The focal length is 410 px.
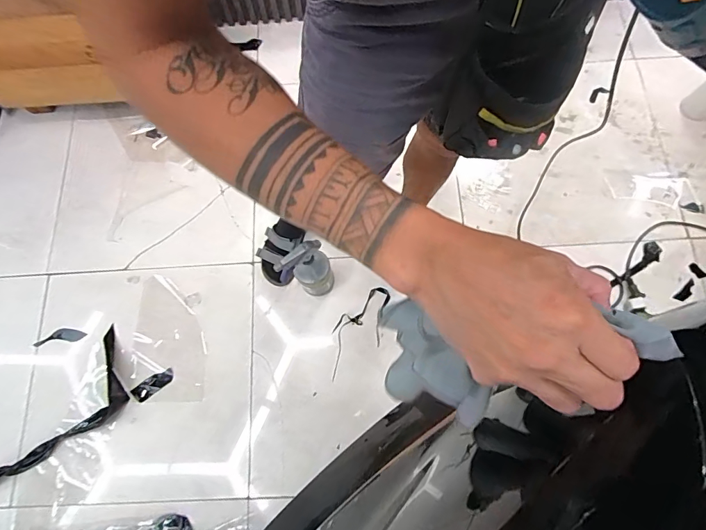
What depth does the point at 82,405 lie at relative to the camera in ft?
3.551

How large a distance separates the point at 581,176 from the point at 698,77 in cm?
73.6

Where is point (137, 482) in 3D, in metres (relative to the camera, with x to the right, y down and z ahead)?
(-0.551, 0.555, 1.025)

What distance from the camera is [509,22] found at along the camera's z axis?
36.7 centimetres

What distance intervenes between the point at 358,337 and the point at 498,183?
0.610 metres

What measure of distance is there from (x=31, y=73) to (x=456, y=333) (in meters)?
1.327

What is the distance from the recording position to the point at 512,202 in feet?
3.921

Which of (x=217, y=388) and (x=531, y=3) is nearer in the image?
(x=531, y=3)

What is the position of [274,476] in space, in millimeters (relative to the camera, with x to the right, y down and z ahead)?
(-196, 523, 999)

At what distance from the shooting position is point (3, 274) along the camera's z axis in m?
1.263

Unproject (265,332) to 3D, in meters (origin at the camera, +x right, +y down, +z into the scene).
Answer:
(-0.243, 0.185, 1.113)

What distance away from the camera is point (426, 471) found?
37.4cm

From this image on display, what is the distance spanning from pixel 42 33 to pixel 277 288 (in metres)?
0.886

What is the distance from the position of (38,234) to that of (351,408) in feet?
3.970

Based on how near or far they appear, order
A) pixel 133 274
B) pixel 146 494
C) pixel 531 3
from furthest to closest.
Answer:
pixel 133 274 > pixel 146 494 > pixel 531 3

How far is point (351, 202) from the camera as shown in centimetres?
23.1

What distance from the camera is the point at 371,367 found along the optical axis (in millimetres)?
1073

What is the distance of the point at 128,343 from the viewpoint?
112.9 cm

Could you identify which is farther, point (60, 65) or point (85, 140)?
point (85, 140)

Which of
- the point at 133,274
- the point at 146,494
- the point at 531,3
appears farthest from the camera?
the point at 133,274

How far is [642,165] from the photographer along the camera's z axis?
1.236 meters

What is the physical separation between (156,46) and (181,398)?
1.034 m

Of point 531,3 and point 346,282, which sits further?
point 346,282
